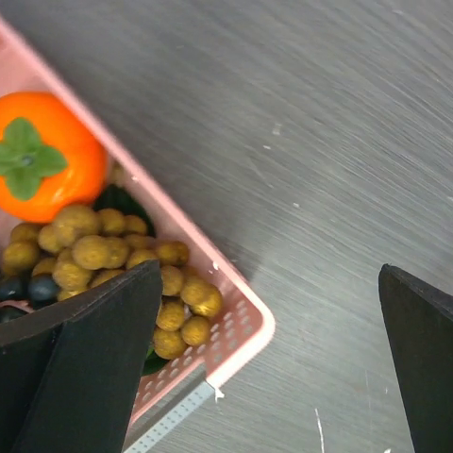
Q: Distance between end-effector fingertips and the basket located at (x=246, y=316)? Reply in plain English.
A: 14 cm away.
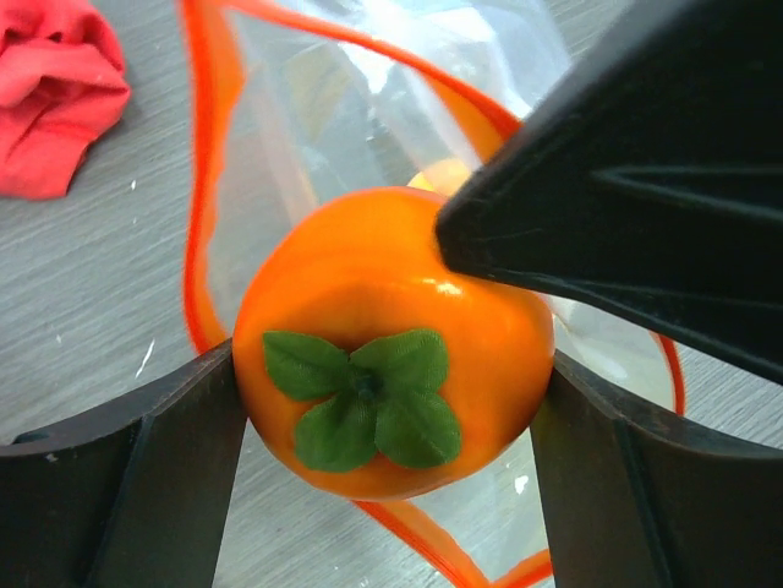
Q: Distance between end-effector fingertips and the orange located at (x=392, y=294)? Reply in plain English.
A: 5 cm away.
